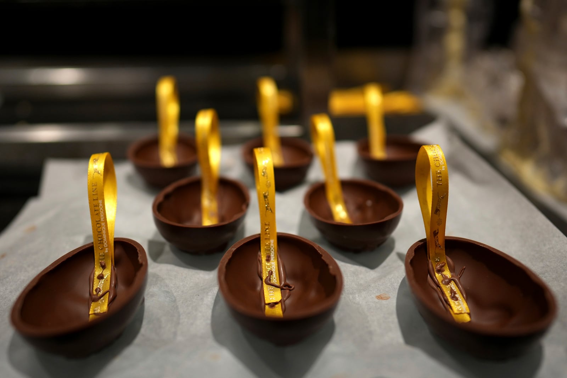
Question: Would a ruler show the hollow chocolate bowl seen at <487, 299> as wider than 2.5 cm? (Y/N)
Answer: Y

Question: From end to end, how long is the hollow chocolate bowl seen at <487, 299> in centimeters? Leave out the unit.
Answer: 8.0

